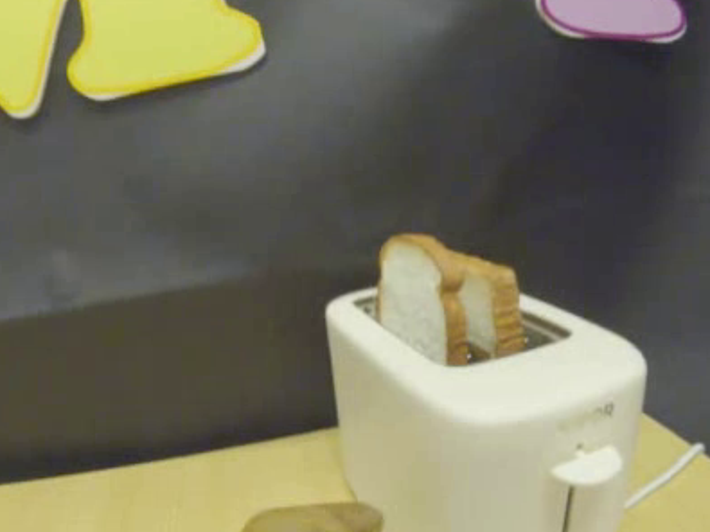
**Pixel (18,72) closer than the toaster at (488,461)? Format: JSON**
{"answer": false}

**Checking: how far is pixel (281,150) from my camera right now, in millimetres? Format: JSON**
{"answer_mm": 420}

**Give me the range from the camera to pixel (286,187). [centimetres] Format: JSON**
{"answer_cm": 42.7}

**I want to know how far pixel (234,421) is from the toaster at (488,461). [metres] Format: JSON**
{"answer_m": 0.299}

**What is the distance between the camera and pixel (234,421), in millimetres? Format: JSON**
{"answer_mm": 483}

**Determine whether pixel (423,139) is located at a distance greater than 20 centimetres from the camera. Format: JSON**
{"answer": true}

